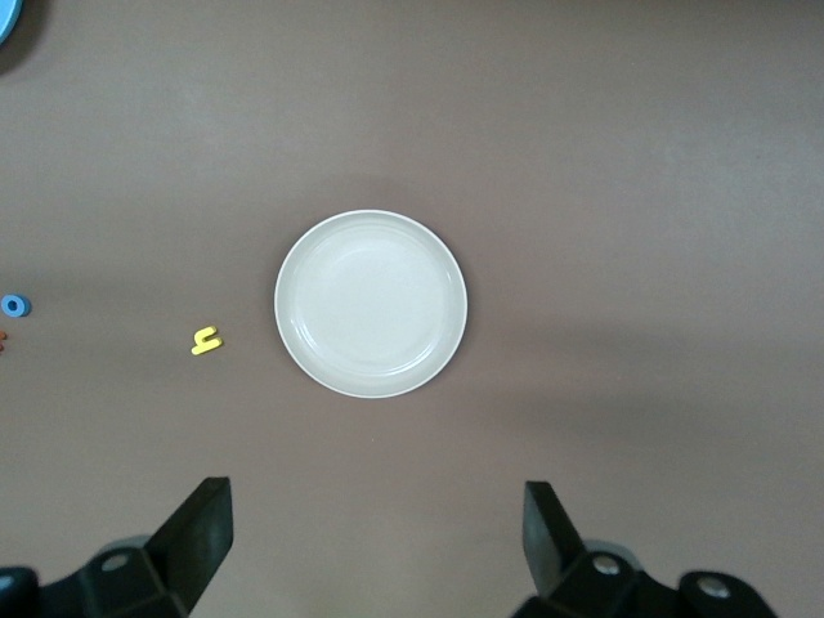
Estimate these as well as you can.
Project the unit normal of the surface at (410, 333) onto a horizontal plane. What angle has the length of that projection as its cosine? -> roughly 88 degrees
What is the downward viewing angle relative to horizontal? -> roughly 78 degrees
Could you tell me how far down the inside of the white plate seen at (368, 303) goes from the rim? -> roughly 0.7 in
